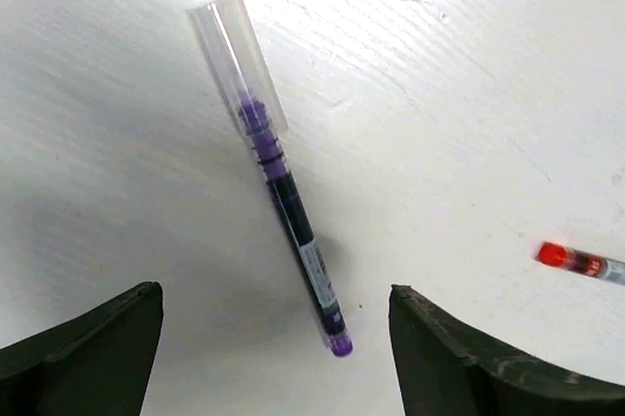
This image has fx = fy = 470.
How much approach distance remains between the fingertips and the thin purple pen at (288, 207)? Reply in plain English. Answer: The approach depth from the fingertips to the thin purple pen at (288, 207) is about 1.2 in.
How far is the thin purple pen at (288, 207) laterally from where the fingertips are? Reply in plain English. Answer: Centering the tool tip on the thin purple pen at (288, 207) calls for a sideways translation of 0.2 in to the right.
